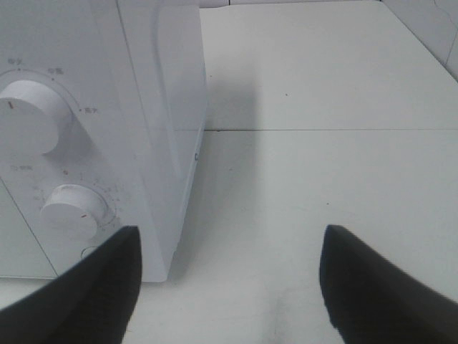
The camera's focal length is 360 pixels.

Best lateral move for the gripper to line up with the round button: left.
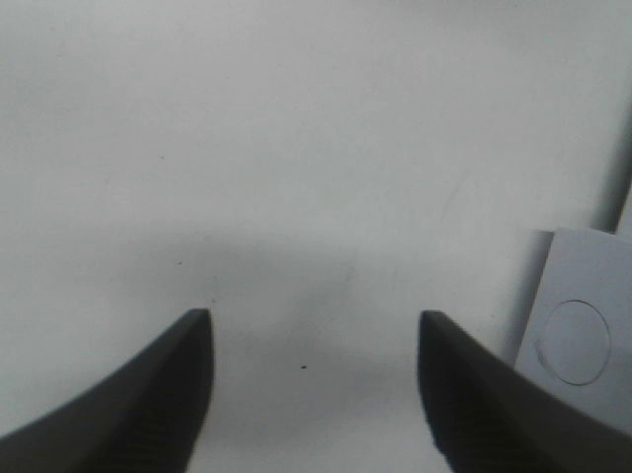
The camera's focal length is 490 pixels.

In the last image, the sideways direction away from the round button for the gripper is left.
